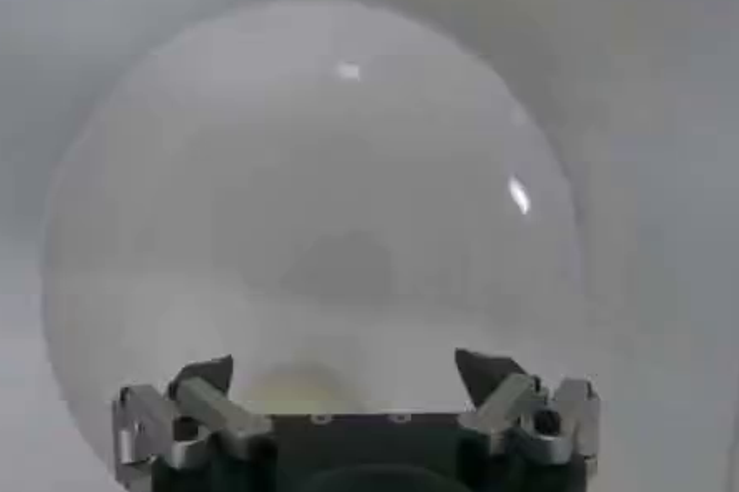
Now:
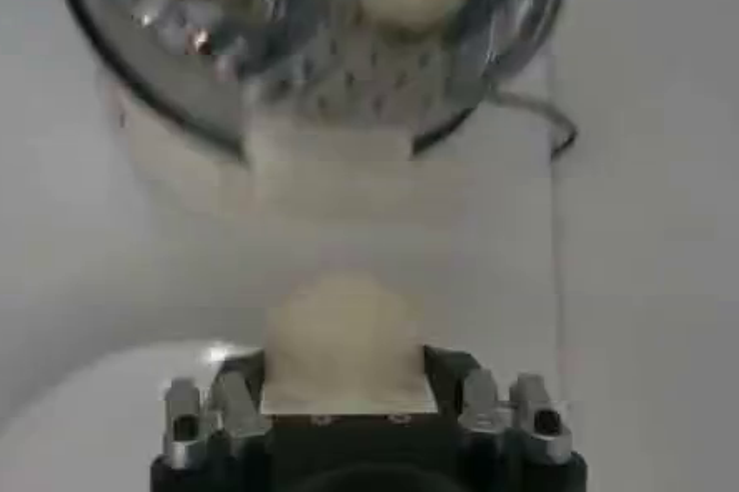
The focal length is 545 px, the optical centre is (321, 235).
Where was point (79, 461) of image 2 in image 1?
[211, 133]
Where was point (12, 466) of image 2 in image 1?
[139, 120]
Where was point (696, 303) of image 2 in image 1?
out of view
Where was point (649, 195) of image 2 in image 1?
out of view
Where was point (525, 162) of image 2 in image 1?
out of view
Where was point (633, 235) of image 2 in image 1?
out of view
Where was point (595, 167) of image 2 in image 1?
out of view
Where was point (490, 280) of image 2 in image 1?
[712, 9]
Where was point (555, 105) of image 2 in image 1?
out of view
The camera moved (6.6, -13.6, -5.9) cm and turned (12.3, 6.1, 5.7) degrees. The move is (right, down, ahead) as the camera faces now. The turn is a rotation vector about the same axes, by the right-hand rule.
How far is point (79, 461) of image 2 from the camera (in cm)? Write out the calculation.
Match in image 1: (211, 133)
Lens distortion: small
With the camera's turn undone = (211, 133) rotated by (-12.3, -6.1, -5.7) degrees = (147, 264)
Disparity in y = 264 − 461 = -197 px
Pixels from centre = 264 − 235 = 29 px
Depth = (focal length × move down − pixels from centre × move ahead) / disparity = (545 × (-13.6) − 29 × (-5.9)) / (-197) = (-7412 − (-171.1)) / (-197) = -7240.9 / (-197) = 36.8 cm
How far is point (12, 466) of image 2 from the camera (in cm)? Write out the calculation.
Match in image 1: (139, 120)
Lens distortion: small
With the camera's turn undone = (139, 120) rotated by (-12.3, -6.1, -5.7) degrees = (71, 258)
Disparity in y = 258 − 466 = -208 px
Pixels from centre = 258 − 235 = 23 px
Depth = (focal length × move down − pixels from centre × move ahead) / disparity = (545 × (-13.6) − 23 × (-5.9)) / (-208) = (-7412 − (-135.7)) / (-208) = -7276.3 / (-208) = 35.0 cm
